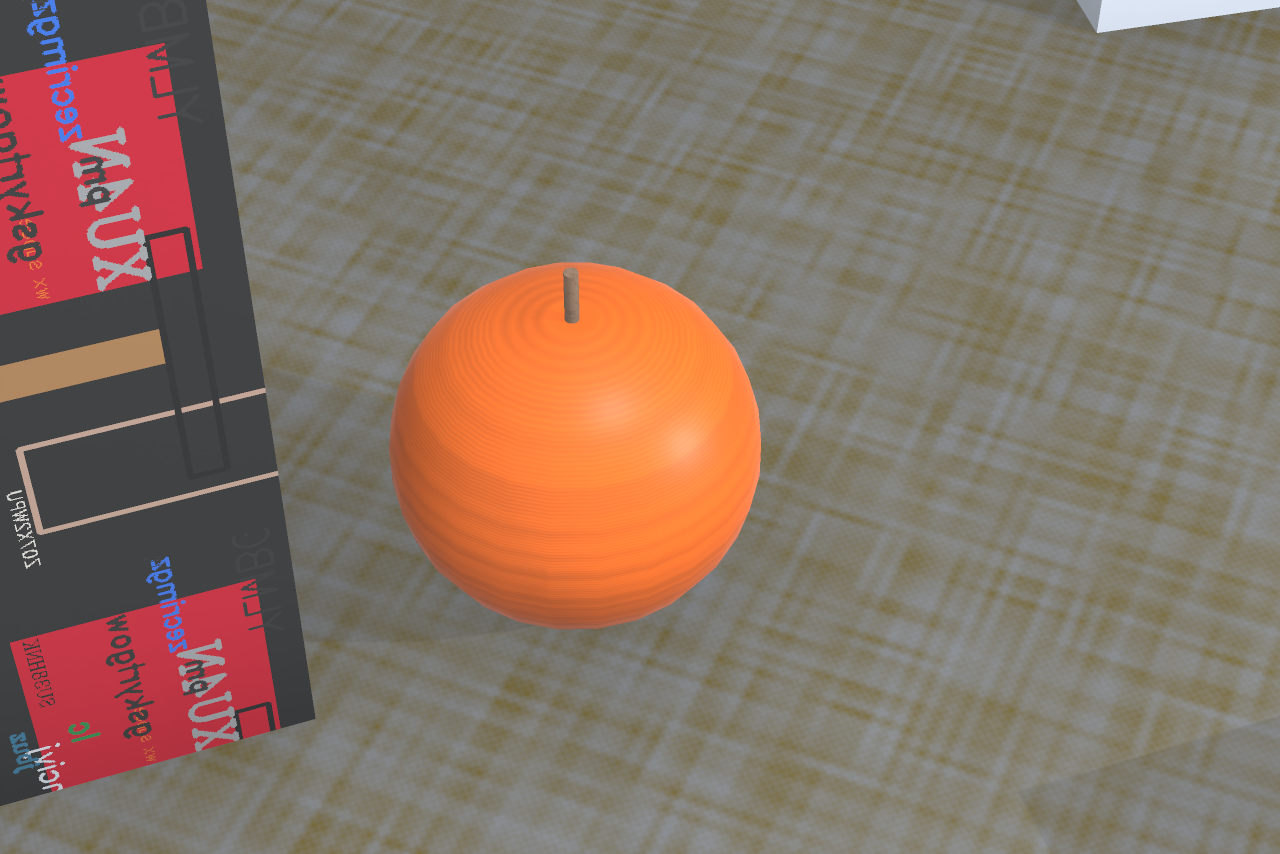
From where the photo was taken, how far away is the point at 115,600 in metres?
0.383

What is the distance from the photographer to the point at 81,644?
387 mm

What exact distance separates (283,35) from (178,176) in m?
0.238

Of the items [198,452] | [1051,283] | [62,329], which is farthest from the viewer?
[1051,283]

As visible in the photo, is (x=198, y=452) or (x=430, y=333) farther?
(x=430, y=333)

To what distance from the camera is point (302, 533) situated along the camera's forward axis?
45.1 cm

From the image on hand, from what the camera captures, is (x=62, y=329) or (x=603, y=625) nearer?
(x=62, y=329)

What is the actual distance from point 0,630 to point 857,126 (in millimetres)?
238

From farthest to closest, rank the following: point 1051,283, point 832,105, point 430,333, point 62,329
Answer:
point 832,105
point 1051,283
point 430,333
point 62,329

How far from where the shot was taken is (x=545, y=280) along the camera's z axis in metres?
0.414

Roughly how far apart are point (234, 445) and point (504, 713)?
0.080 meters

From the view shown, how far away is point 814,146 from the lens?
20.97 inches

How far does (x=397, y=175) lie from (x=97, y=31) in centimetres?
21.4

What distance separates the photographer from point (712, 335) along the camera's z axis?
41.5 cm

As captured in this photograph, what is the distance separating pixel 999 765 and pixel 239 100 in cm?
23.9

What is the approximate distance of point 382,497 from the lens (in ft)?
1.502

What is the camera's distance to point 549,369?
39.8 cm

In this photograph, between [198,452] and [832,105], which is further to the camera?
[832,105]

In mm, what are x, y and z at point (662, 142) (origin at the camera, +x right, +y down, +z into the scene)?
(5, -62, 534)

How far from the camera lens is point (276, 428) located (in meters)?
0.471

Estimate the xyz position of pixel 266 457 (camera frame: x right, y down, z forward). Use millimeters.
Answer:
(-57, 5, 373)

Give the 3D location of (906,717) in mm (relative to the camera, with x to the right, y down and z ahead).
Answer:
(46, 50, 420)

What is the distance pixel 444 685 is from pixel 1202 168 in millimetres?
212
